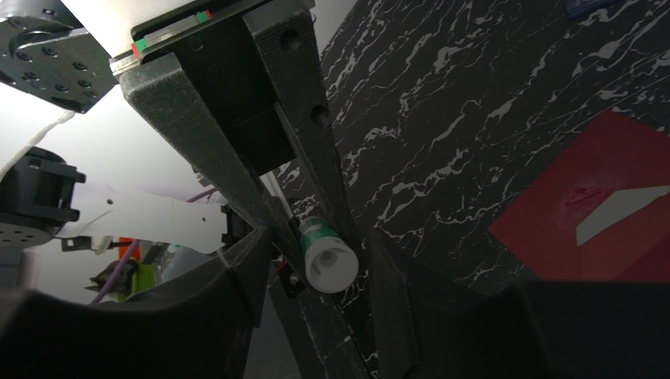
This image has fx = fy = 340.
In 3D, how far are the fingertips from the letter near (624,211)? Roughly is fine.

I'd put it at 0.31 m.

